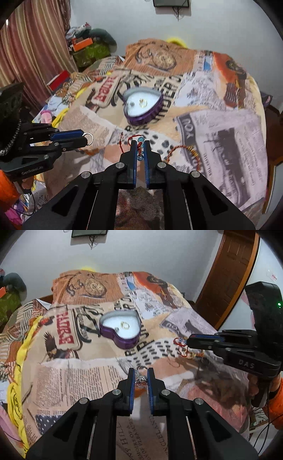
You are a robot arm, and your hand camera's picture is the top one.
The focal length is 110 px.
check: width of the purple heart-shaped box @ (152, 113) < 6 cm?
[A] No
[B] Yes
A
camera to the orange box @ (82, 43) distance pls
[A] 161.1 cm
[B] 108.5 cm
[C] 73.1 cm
B
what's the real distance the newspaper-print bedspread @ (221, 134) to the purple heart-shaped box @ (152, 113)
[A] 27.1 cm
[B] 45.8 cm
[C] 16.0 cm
C
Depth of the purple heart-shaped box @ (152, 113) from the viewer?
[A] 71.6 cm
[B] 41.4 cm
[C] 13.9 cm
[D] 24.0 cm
D
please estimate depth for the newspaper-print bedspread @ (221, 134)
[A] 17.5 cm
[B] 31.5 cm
A
